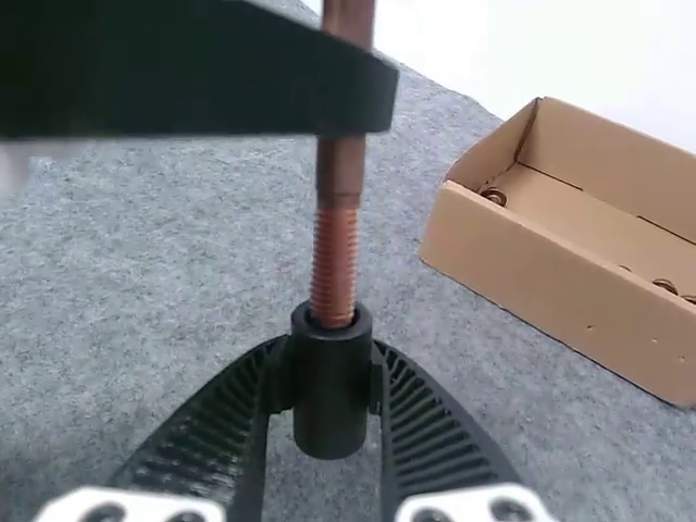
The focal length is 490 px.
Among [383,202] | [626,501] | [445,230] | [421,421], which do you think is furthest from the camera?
[383,202]

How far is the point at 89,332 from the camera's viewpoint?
0.272 m

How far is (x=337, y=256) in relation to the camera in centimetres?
11.1

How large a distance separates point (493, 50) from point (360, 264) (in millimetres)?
321

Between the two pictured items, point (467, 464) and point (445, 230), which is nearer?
point (467, 464)

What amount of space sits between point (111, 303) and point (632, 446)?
0.298m

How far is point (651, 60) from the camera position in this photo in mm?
412

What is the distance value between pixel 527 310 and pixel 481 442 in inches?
9.42

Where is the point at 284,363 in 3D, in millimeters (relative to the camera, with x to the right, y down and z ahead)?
(-18, 25, 119)

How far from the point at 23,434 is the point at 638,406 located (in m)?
0.319

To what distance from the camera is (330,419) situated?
123 mm

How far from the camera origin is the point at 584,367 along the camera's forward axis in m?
0.289

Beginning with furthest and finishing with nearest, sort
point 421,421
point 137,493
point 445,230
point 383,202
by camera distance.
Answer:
1. point 383,202
2. point 445,230
3. point 421,421
4. point 137,493

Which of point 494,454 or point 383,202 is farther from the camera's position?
point 383,202

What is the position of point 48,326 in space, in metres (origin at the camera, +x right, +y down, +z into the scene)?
(-0.171, 0.036, 0.273)

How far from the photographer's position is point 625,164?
410mm

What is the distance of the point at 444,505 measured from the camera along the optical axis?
7.4cm

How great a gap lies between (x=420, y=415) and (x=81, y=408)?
0.694 feet

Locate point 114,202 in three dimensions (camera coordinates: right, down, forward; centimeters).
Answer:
(-17.0, -4.1, 34.4)

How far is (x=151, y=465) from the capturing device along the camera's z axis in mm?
82

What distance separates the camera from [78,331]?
27.2cm

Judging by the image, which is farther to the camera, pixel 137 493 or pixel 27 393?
pixel 27 393

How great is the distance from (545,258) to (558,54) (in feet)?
0.888
